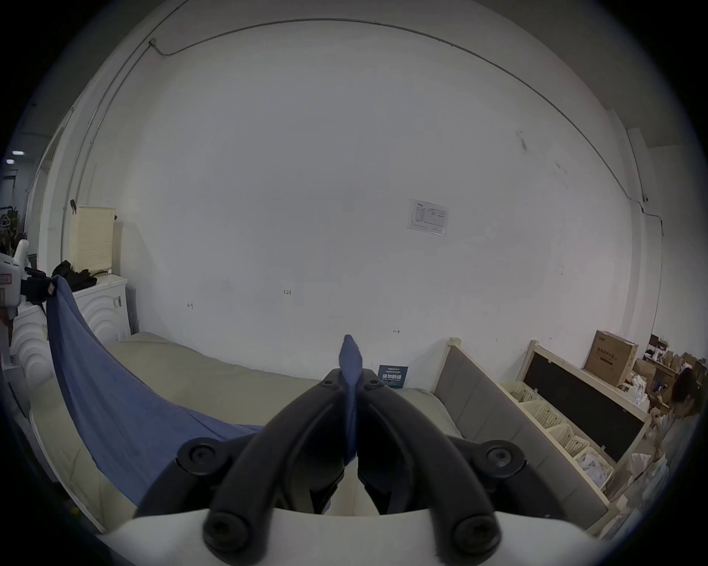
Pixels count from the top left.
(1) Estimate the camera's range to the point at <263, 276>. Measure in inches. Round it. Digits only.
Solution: 41
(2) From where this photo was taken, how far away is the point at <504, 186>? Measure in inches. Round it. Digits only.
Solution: 40
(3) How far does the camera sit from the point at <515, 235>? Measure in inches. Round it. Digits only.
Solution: 42
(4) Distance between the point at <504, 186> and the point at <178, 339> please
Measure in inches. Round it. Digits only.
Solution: 94
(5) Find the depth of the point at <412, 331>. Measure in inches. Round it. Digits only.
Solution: 44
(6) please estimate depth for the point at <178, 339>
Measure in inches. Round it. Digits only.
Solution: 42
